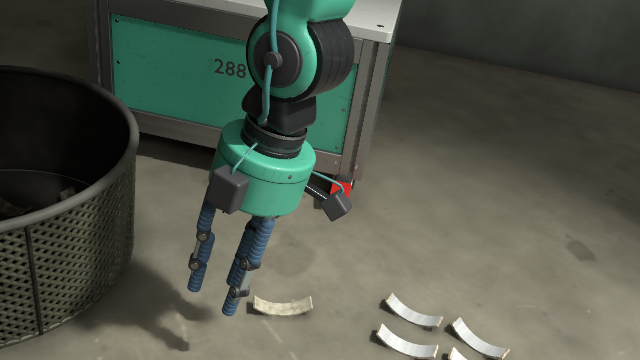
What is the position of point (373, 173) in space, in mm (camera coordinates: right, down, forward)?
(102, -12, 1173)

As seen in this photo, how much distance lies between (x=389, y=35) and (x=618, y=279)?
54.9 cm

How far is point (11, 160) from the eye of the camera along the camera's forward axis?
3.297ft

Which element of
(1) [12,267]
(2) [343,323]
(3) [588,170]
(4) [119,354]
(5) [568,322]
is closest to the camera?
(1) [12,267]

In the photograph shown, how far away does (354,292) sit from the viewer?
890 mm

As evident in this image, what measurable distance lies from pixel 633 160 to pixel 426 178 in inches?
21.05

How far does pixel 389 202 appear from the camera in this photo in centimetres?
109.8

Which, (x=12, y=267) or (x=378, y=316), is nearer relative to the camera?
(x=12, y=267)

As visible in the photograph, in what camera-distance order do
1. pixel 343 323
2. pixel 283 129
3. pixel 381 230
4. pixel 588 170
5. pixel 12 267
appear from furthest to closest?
pixel 588 170, pixel 381 230, pixel 343 323, pixel 12 267, pixel 283 129

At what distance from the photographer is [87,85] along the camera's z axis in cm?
91.6

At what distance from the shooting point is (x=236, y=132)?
615mm

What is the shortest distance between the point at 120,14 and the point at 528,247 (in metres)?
0.77

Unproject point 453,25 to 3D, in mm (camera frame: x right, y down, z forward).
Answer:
(378, -437, 1733)

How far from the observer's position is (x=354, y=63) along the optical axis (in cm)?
93.2

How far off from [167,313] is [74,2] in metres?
1.23

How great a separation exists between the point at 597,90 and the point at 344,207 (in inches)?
52.99

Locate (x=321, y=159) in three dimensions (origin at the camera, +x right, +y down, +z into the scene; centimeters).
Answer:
(0.3, -3.4, 102.5)

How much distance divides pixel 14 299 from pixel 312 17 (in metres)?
0.47

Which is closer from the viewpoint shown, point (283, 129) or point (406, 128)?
point (283, 129)

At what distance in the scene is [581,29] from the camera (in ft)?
5.49

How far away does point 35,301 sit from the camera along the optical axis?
710 mm

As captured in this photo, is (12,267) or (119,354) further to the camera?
(119,354)

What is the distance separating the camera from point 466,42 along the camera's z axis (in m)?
1.75
